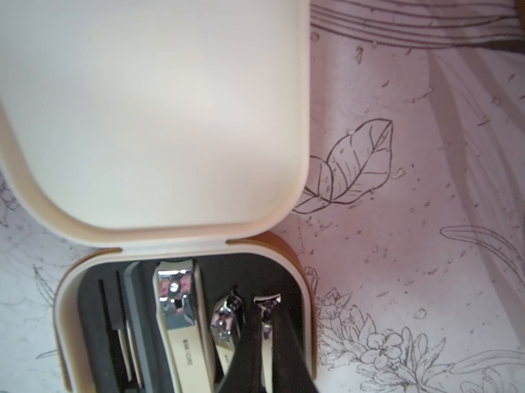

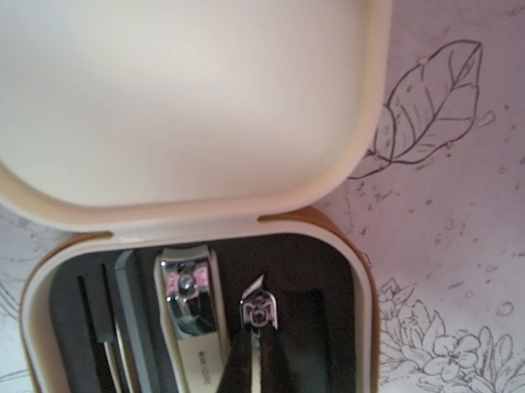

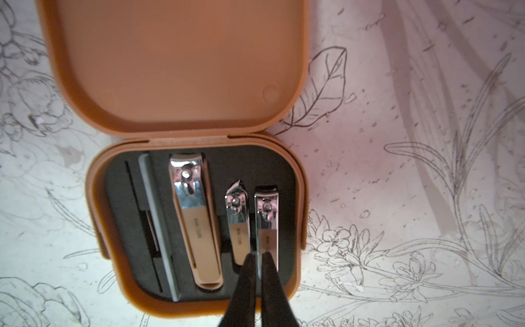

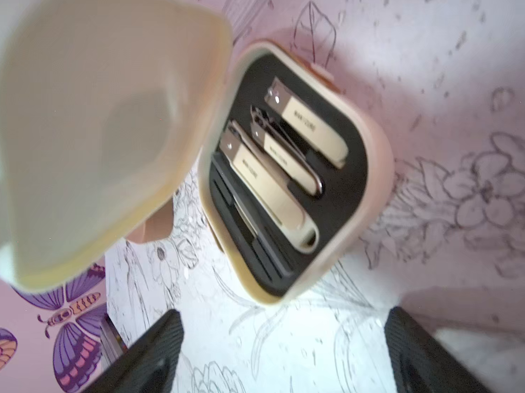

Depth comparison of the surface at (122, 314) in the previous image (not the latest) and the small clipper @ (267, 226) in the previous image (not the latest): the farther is the surface at (122, 314) in the previous image (not the latest).
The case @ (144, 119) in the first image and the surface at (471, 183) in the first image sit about 6 inches from each other.
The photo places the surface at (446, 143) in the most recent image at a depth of 3 inches.
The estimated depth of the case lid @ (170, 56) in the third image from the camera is 3 inches.
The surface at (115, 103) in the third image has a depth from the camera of 3 inches.
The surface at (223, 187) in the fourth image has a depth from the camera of 6 inches.
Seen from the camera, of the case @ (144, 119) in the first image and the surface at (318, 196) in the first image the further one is the surface at (318, 196) in the first image.
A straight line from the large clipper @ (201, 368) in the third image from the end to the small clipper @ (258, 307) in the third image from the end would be 1 inch long.
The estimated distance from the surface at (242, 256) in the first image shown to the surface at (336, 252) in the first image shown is 2 inches.
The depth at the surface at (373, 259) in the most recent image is 4 inches.
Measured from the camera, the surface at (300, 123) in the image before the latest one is 4 inches away.
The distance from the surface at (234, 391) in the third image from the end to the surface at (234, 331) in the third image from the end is 1 inch.
